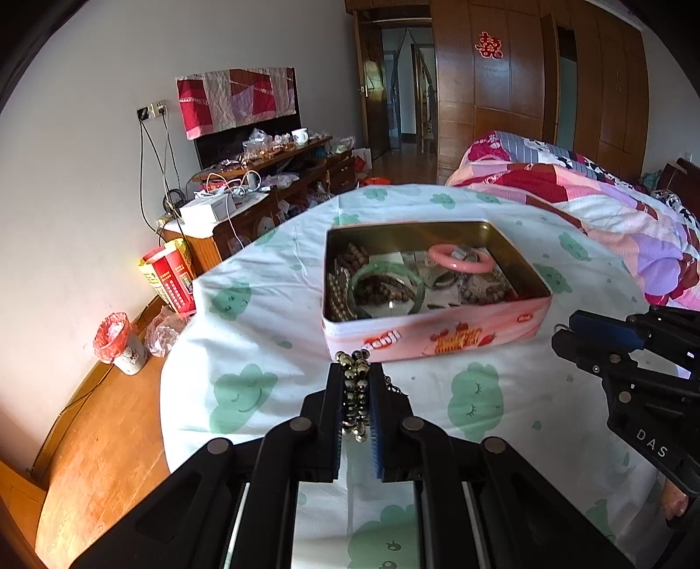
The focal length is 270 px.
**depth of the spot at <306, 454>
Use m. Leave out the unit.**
0.068

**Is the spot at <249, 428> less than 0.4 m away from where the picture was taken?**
Yes.

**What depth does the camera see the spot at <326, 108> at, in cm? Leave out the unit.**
201.6

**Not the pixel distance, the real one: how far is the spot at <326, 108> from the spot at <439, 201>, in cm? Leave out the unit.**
228.9

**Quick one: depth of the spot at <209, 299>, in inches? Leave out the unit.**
10.4

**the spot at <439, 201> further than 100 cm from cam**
No.

